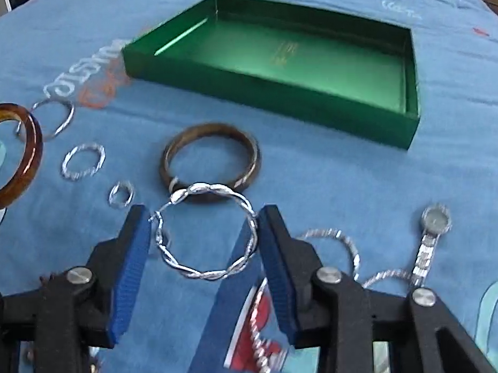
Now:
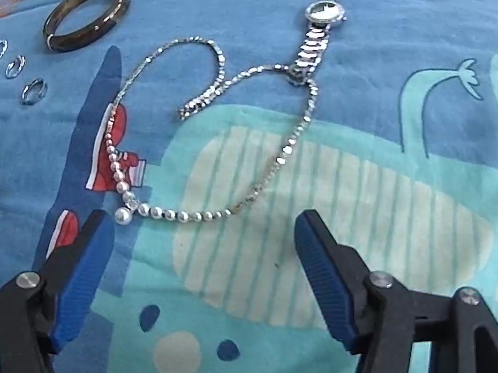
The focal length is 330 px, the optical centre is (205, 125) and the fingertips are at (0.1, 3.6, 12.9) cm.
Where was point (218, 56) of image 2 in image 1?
[353, 257]
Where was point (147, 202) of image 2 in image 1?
out of view
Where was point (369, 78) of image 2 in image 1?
[463, 289]
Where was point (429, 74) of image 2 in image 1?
out of view
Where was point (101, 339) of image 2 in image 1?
out of view
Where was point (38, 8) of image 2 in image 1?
[141, 120]
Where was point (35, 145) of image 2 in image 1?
[164, 310]
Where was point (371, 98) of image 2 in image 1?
[462, 307]
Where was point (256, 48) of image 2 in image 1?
[383, 250]
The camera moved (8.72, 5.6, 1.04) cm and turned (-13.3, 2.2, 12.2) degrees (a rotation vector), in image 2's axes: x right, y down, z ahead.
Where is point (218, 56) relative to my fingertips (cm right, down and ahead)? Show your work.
Match in image 1: (353, 257)
Lens distortion: too large to triangulate
Depth ≈ 18.1 cm
Right of the camera = (x − centre x) × depth / focal length = (218 − 205) × 18.1 / 330 = 0.7 cm
Down from the camera = (y − centre y) × depth / focal length = (56 − 125) × 18.1 / 330 = -3.8 cm
Offset = (right, down, depth) − fingertips = (0.7, -3.8, 18.1) − (0.1, 3.6, 12.9) = (0.6, -7.4, 5.2) cm
Between the fingers? no
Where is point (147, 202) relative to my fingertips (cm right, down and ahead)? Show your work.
Match in image 1: out of view, so can't triangulate
Depth ≈ 14.4 cm
Right of the camera = (x − centre x) × depth / focal length = (147 − 205) × 14.4 / 330 = -2.5 cm
Down from the camera = (y − centre y) × depth / focal length = (202 − 125) × 14.4 / 330 = 3.4 cm
Offset = (right, down, depth) − fingertips = (-2.5, 3.4, 14.4) − (0.1, 3.6, 12.9) = (-2.6, -0.2, 1.5) cm
Between the fingers? maybe
